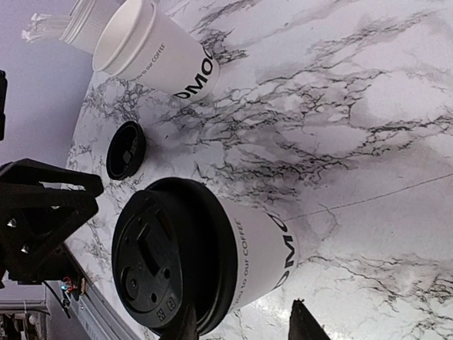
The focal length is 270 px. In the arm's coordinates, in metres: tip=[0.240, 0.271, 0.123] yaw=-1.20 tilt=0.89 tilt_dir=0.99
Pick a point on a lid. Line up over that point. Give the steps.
Lid: at (127, 150)
Spot straight below the gripper: (330, 278)
Gap right in the image ≈ -0.292 m
Gap up in the image ≈ 0.168 m
Image right, in the arm's axes = (cos(yaw), sin(yaw)) = (cos(-1.20), sin(-1.20)) = (0.362, -0.932)
Image up, in the arm's axes = (-sin(yaw), cos(yaw)) = (0.932, 0.362)
Move = gap right · image right + gap up · image up = -0.292 · (0.362, -0.932) + 0.168 · (0.932, 0.362) = (0.051, 0.333) m
Target = tip + move = (0.240, 0.271) + (0.051, 0.333) = (0.291, 0.604) m
Length of the move = √(0.051² + 0.333²) = 0.337 m
Already lined up (within 0.02 m)? 0.337 ≥ 0.02, so no
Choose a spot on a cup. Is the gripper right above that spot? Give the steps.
Cup: at (144, 49)
Spot straight below the gripper: (330, 278)
Gap right in the image ≈ -0.109 m
Gap up in the image ≈ 0.194 m
Image right, in the arm's axes = (cos(yaw), sin(yaw)) = (cos(-1.20), sin(-1.20)) = (0.362, -0.932)
Image up, in the arm's axes = (-sin(yaw), cos(yaw)) = (0.932, 0.362)
Move = gap right · image right + gap up · image up = -0.109 · (0.362, -0.932) + 0.194 · (0.932, 0.362) = (0.141, 0.172) m
Target = tip + move = (0.240, 0.271) + (0.141, 0.172) = (0.381, 0.443) m
Length of the move = √(0.141² + 0.172²) = 0.222 m
Lined up (within 0.02 m)? 0.222 ≥ 0.02, so no
